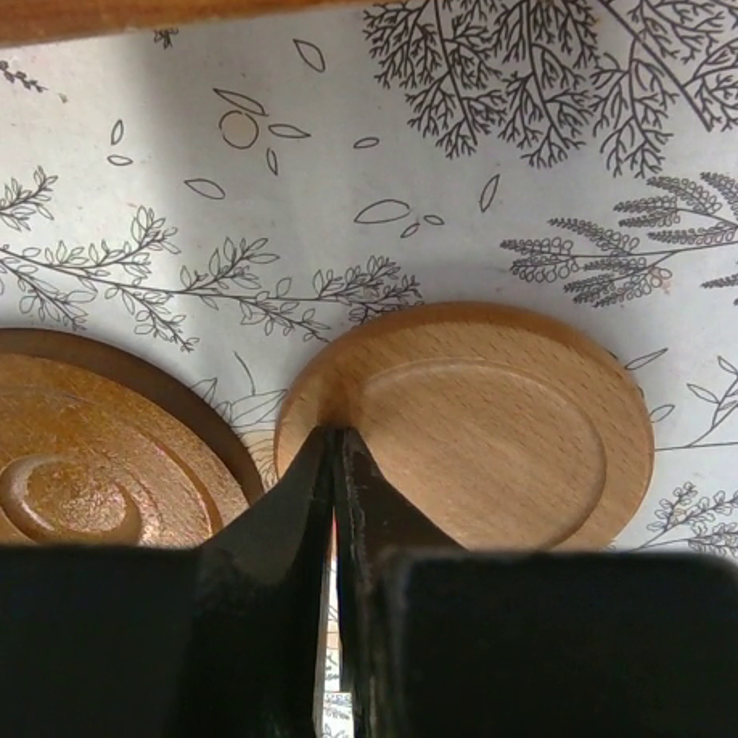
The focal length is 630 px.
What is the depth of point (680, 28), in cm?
10.3
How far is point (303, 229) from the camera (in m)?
0.129
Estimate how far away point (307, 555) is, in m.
0.072
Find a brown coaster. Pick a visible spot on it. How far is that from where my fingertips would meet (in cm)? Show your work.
Where the fingertips would meet: pixel (335, 438), depth ≈ 14.9 cm
Brown coaster: pixel (491, 412), depth ≈ 14.2 cm
Forward = object depth − fingertip depth = 14.2 − 14.9 = -0.7 cm
Right of the fingertips ≈ 3.5 cm
Down from the fingertips ≈ -0.7 cm
Straight-line distance = √(forward² + right² + down²) = √((-0.7)² + 3.5² + (-0.7)²) = 3.6 cm
